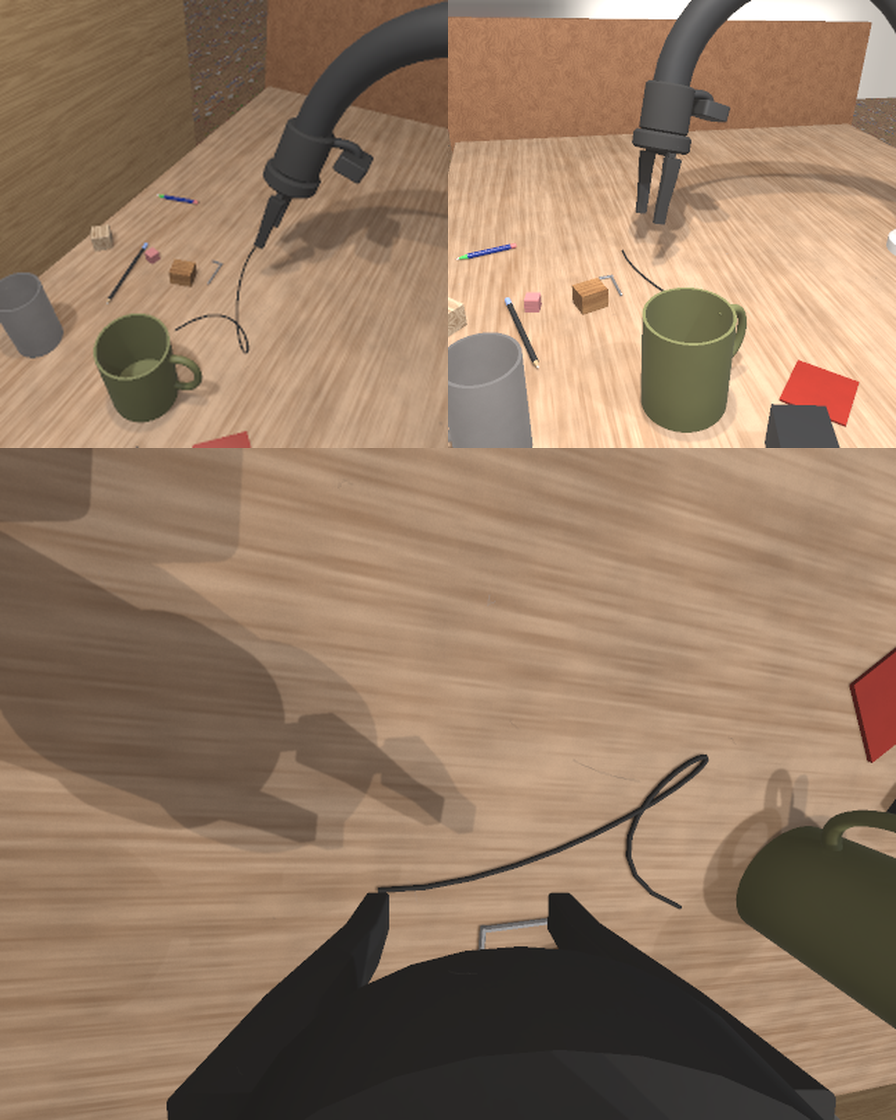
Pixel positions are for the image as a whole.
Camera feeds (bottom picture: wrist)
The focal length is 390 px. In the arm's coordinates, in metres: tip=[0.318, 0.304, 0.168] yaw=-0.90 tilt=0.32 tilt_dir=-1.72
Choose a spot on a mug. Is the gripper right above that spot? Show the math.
Mug: pixel (830, 906)
Where the gripper would land: (434, 834)
Error right in the picture ≈ 0.235 m
Error up in the picture ≈ -0.048 m
Picture right, in the arm's axes = (cos(yaw), sin(yaw)) = (cos(-0.90), sin(-0.90)) = (0.622, -0.783)
Picture up, in the arm's axes = (-sin(yaw), cos(yaw)) = (0.783, 0.622)
Move = error right * picture right + error up * picture up = 0.235 * (0.622, -0.783) + (-0.048) * (0.783, 0.622) = (0.109, -0.214) m
New position = tip + move = (0.318, 0.304) + (0.109, -0.214) = (0.427, 0.090) m
Length of the move = sqrt(0.109^2 + (-0.214)^2) = 0.240 m
Lined up (within 0.02 m)? 0.240 >= 0.02, so no
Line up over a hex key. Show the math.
Hex key: pixel (507, 928)
Where the gripper would land: (434, 834)
Error right in the picture ≈ 0.046 m
Error up in the picture ≈ -0.069 m
Picture right, in the arm's axes = (cos(yaw), sin(yaw)) = (cos(-0.90), sin(-0.90)) = (0.622, -0.783)
Picture up, in the arm's axes = (-sin(yaw), cos(yaw)) = (0.783, 0.622)
Move = error right * picture right + error up * picture up = 0.046 * (0.622, -0.783) + (-0.069) * (0.783, 0.622) = (-0.025, -0.079) m
New position = tip + move = (0.318, 0.304) + (-0.025, -0.079) = (0.293, 0.225) m
Length of the move = sqrt((-0.025)^2 + (-0.079)^2) = 0.083 m
Lined up to begin with (within 0.02 m)? 0.083 >= 0.02, so no
